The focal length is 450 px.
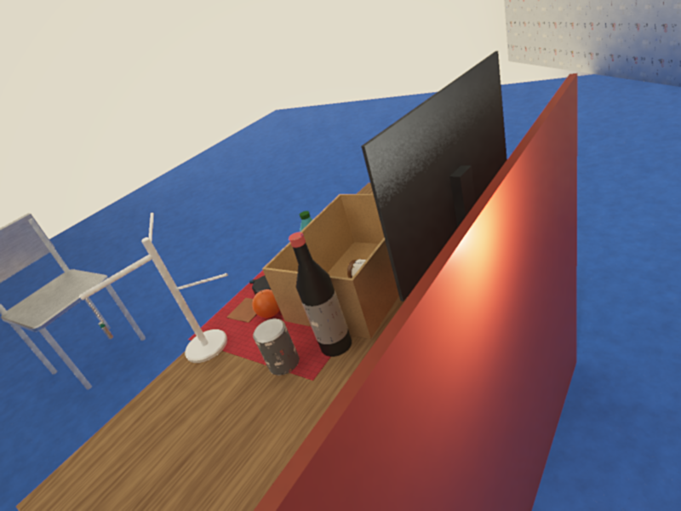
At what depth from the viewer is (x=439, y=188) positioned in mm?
974

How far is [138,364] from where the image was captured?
2502 mm

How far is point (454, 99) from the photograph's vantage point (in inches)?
37.80

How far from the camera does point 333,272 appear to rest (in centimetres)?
131.0

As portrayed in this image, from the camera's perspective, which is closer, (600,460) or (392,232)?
(392,232)

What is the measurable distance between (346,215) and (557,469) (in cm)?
105.1

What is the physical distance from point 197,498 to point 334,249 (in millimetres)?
737

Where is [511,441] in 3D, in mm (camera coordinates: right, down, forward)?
(402, 438, 1066)

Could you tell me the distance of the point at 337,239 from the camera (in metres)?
1.35

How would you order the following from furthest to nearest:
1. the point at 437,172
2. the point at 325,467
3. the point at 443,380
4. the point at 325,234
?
the point at 325,234 → the point at 437,172 → the point at 443,380 → the point at 325,467

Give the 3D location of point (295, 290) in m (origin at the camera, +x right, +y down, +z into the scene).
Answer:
(-0.107, 0.084, 1.080)

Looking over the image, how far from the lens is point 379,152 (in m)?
0.80

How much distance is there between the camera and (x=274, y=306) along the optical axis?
1.18 meters

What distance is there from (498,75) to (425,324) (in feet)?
2.53

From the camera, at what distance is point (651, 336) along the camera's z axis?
176.2cm

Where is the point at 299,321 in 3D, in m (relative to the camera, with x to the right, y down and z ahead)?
(-0.105, 0.168, 1.151)

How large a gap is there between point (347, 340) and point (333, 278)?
152 millimetres

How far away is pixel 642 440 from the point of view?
144.6 centimetres

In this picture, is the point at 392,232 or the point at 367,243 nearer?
the point at 392,232

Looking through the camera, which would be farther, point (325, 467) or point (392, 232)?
point (392, 232)

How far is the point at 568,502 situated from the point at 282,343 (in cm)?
104.8

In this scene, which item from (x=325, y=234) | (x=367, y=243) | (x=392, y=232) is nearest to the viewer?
(x=392, y=232)

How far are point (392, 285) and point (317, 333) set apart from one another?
230mm
